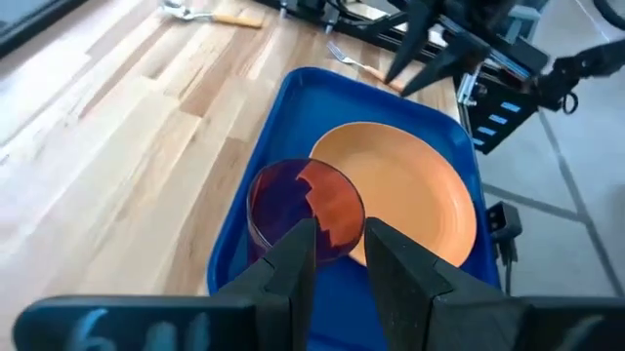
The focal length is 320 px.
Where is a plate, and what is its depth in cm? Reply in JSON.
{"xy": [404, 178], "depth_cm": 50.6}
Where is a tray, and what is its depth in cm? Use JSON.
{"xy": [324, 100], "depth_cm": 57.0}
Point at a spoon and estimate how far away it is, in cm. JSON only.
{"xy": [189, 16], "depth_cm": 60.1}
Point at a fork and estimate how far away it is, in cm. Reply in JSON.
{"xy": [344, 59], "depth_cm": 66.2}
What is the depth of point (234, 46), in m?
0.590
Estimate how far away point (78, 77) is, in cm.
45.1
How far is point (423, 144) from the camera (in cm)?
51.0
